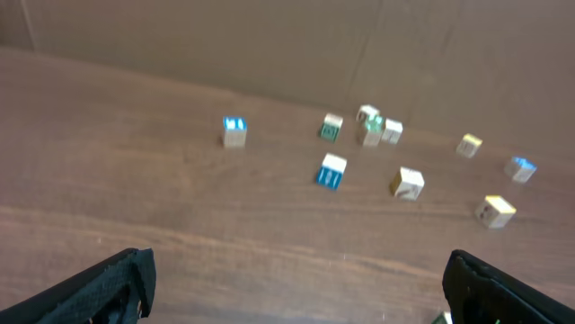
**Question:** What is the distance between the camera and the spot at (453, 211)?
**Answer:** Somewhere near 40.4cm.

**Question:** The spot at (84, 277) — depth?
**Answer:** 7.2cm or so.

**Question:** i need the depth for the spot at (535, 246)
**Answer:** It's roughly 38.1cm from the lens.

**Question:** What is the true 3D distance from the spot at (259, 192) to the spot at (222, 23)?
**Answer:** I'd say 34.8cm.

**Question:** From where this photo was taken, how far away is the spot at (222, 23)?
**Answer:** It's 52.8cm away.

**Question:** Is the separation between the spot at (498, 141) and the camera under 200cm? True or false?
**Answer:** True

